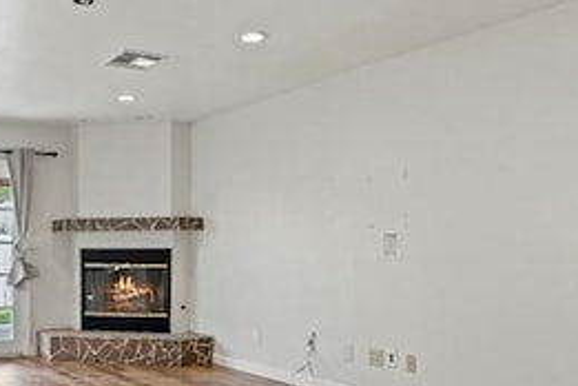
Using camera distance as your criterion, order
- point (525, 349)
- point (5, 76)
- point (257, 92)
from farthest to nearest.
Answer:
1. point (257, 92)
2. point (5, 76)
3. point (525, 349)

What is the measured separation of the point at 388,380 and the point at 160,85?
112 inches

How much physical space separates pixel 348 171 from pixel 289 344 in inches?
59.4

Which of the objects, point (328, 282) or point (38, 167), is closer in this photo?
point (328, 282)

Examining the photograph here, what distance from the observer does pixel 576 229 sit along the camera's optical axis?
3914mm

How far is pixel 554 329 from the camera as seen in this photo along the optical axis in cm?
392

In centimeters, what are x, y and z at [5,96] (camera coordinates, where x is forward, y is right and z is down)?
(536, -241, -84)

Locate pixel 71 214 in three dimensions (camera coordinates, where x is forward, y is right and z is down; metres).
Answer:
(6.70, -2.31, 0.21)

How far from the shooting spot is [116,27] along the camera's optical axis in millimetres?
3954

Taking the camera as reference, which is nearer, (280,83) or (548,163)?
(548,163)

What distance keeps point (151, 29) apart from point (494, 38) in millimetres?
2024

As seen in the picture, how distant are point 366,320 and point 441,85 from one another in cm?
165

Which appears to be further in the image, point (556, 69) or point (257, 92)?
point (257, 92)

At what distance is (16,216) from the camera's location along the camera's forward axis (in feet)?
20.7

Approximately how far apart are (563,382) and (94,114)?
14.7ft

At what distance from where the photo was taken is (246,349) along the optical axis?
5924 millimetres

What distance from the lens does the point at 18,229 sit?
20.7 feet

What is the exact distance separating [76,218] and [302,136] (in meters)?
2.56

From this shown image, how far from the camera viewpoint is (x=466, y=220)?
4.40 metres

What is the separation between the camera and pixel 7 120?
20.8 feet

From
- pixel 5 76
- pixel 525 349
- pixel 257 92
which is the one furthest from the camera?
pixel 257 92

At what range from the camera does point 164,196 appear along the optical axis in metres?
6.57

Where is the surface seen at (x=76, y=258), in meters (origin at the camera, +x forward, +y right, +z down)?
(6.61, -2.24, 0.67)
